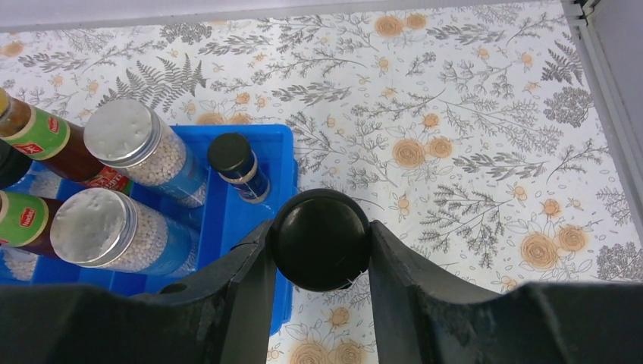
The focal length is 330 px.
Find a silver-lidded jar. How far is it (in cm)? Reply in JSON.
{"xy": [133, 140], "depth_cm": 25.8}
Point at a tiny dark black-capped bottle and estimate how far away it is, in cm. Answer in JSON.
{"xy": [233, 162], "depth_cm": 29.7}
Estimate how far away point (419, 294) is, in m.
0.066
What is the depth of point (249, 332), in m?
0.088
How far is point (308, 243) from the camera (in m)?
0.129
